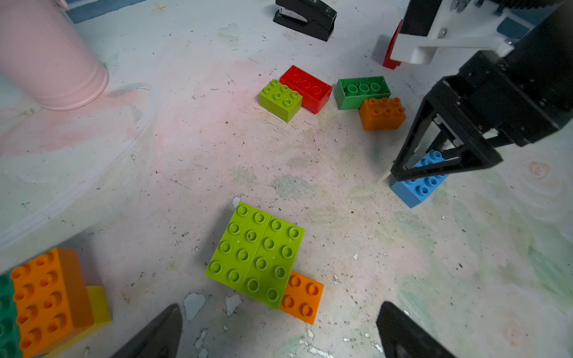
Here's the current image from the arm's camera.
The arm sets a ruler down so it separates the green-orange block at 227,269 from the orange top brick at 383,113. Which side of the ruler is the orange top brick at 383,113 on in the image, left or right?
=> right
If the green-orange block at 227,269 and the green brick at 367,87 traded places, would the green brick at 367,87 end up to the left or right of the green-orange block at 227,269?
=> left
If the green brick at 367,87 is ranked as less distant from the camera than the green-orange block at 227,269, is that ranking correct or wrong?
=> wrong
To centre the orange top brick at 383,113 in the next shot, should the wrist yaw left or right?
=> right
